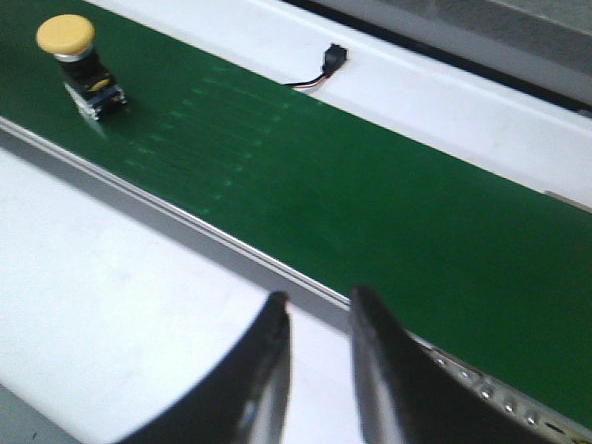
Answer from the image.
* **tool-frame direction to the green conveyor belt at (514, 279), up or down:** Down.
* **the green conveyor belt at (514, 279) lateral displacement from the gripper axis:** Right: 5.1 inches.
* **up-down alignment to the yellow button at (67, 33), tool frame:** Up: 2.1 inches.
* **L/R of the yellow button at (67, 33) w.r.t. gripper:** Left.
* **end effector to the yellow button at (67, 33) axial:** 10.6 inches.
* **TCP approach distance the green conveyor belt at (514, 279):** 7.8 inches.
